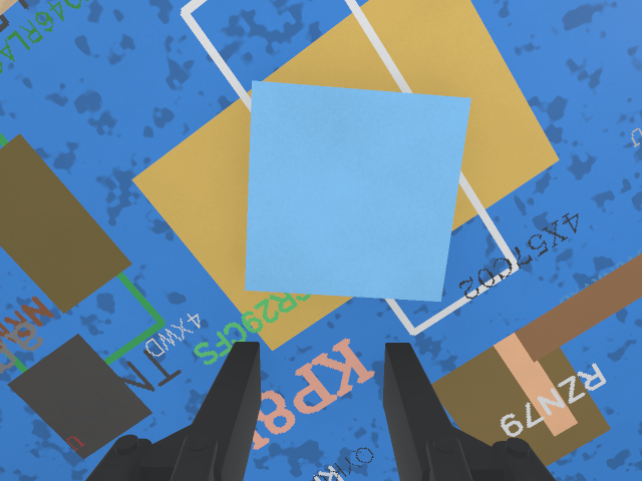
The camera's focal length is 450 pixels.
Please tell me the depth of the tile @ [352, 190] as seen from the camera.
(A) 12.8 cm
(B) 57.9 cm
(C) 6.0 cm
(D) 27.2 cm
(A)
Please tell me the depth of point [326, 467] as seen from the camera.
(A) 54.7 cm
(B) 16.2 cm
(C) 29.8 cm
(B)
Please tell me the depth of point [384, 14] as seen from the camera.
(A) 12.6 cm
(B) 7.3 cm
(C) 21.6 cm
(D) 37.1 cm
(A)
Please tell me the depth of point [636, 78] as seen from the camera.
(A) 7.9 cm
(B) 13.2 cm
(B)
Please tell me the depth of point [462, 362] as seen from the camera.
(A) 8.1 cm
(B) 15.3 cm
(B)
